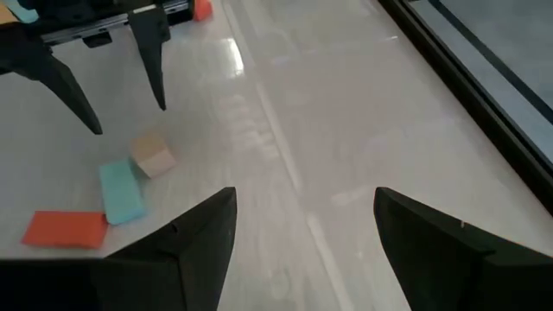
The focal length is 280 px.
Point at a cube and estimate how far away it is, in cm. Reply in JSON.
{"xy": [151, 157], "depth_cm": 26.5}
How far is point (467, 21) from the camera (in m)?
1.588
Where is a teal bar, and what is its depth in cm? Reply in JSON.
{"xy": [122, 192], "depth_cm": 26.3}
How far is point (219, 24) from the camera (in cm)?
40.8
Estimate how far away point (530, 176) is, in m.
0.287
